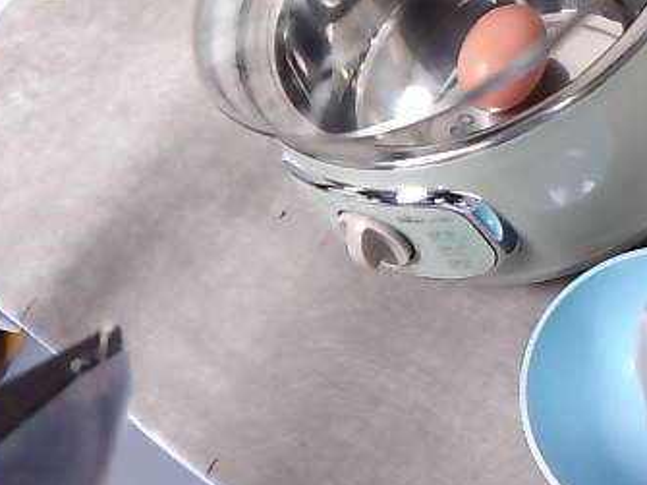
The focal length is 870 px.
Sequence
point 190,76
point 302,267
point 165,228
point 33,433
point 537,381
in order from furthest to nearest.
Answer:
1. point 190,76
2. point 165,228
3. point 302,267
4. point 537,381
5. point 33,433

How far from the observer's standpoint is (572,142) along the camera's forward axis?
1.074 ft

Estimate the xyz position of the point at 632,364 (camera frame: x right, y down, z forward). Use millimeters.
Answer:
(136, 54, 380)

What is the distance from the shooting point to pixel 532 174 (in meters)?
0.337

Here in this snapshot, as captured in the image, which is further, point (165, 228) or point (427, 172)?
point (165, 228)

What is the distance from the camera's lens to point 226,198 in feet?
1.927

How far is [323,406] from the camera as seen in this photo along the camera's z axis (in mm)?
474

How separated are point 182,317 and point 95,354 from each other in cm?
44.4

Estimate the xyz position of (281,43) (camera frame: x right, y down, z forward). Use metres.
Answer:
(-0.022, -0.101, 0.439)

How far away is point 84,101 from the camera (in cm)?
72.5

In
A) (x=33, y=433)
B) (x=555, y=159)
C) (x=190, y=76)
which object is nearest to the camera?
(x=33, y=433)

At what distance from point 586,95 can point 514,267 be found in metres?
0.099

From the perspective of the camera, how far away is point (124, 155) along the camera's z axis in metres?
0.664

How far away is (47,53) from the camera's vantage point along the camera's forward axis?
0.789 metres

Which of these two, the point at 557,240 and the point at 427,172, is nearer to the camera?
the point at 427,172

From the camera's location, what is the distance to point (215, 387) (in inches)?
20.43

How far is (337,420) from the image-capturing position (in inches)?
18.34

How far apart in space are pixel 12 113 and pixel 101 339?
27.33 inches

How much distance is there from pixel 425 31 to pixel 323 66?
6.8cm

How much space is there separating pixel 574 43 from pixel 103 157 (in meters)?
0.377

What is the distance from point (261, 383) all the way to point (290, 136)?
6.96 inches

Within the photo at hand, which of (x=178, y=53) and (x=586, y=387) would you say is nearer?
(x=586, y=387)

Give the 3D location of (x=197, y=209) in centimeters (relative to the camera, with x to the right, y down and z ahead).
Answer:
(-8.5, -2.3, 59.7)
